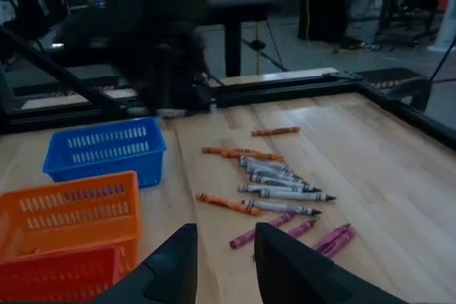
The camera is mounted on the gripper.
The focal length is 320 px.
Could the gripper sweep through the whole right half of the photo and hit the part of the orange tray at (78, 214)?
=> no
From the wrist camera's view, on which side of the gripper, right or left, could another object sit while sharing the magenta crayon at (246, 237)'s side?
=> right
